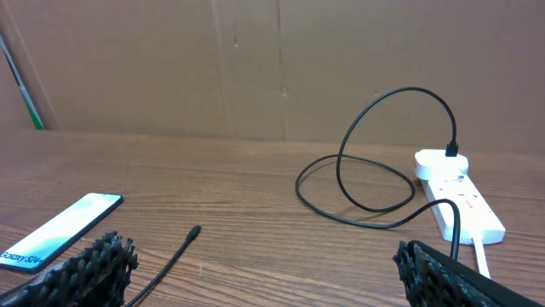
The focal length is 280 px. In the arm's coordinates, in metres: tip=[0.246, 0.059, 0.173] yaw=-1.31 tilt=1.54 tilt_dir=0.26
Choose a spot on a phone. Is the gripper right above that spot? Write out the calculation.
Phone: pixel (29, 256)
Where the gripper would land: below the picture
Gap right in the picture ~ -0.323 m
Gap up in the picture ~ 0.186 m
Picture right, in the arm's axes = (cos(yaw), sin(yaw)) = (cos(-1.31), sin(-1.31)) = (0.258, -0.966)
Picture up, in the arm's axes = (-sin(yaw), cos(yaw)) = (0.966, 0.258)
Move = gap right * picture right + gap up * picture up = -0.323 * (0.258, -0.966) + 0.186 * (0.966, 0.258) = (0.096, 0.360) m
Goal = tip + move = (0.246, 0.059) + (0.096, 0.360) = (0.342, 0.419) m
Distance to move = sqrt(0.096**2 + 0.360**2) = 0.373 m
Lined up (within 0.02 m)? 0.373 >= 0.02, so no
